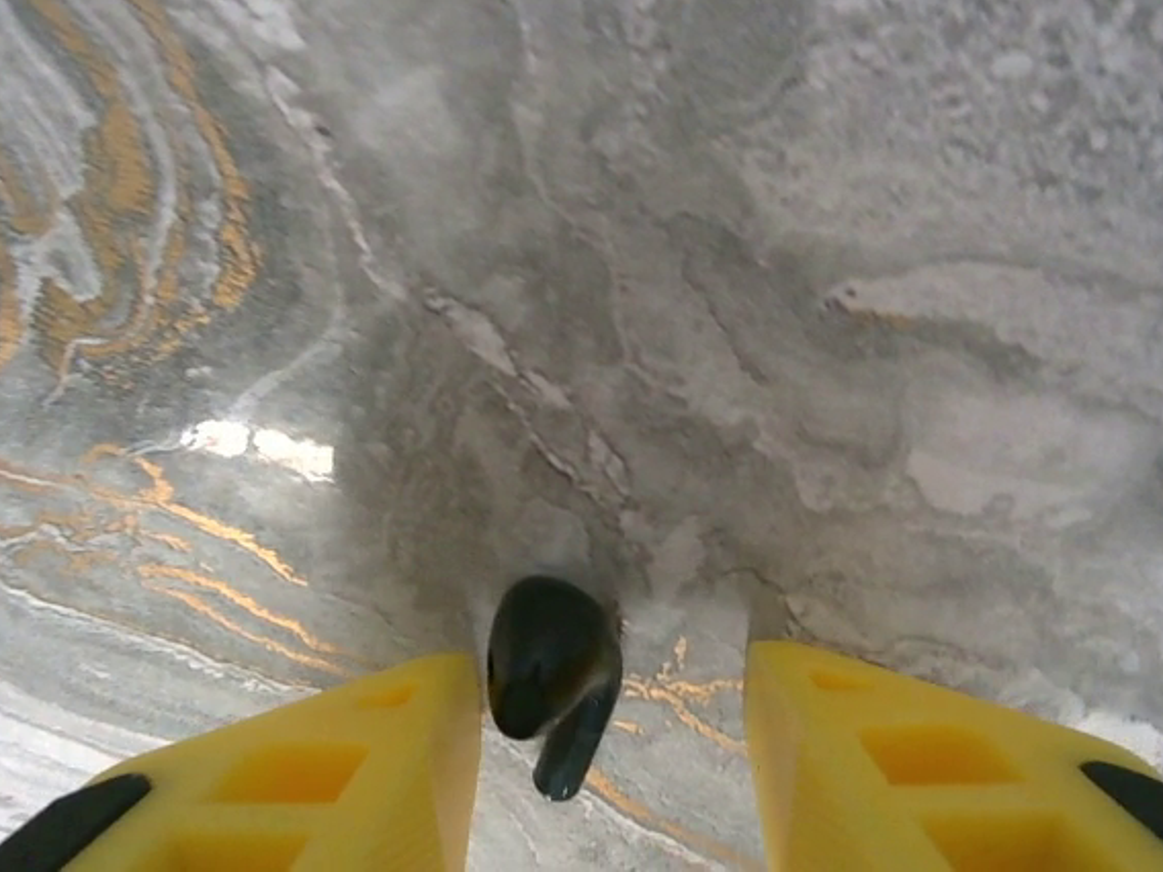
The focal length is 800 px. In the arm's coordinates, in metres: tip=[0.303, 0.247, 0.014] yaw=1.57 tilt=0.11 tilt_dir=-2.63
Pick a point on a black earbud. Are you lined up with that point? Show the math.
Black earbud: at (549, 658)
Going straight down, the gripper lands at: (611, 684)
Gap right in the image ~ -0.006 m
Gap up in the image ~ 0.011 m
Image right, in the arm's axes = (cos(yaw), sin(yaw)) = (cos(1.57), sin(1.57)) = (0.001, 1.000)
Image up, in the arm's axes = (-sin(yaw), cos(yaw)) = (-1.000, 0.001)
Move = gap right * image right + gap up * image up = -0.006 * (0.001, 1.000) + 0.011 * (-1.000, 0.001) = (-0.011, -0.006) m
Goal = tip + move = (0.303, 0.247) + (-0.011, -0.006) = (0.292, 0.241) m
Length of the move = sqrt((-0.011)**2 + (-0.006)**2) = 0.013 m
Lined up (within 0.02 m)? 0.013 < 0.02, so yes
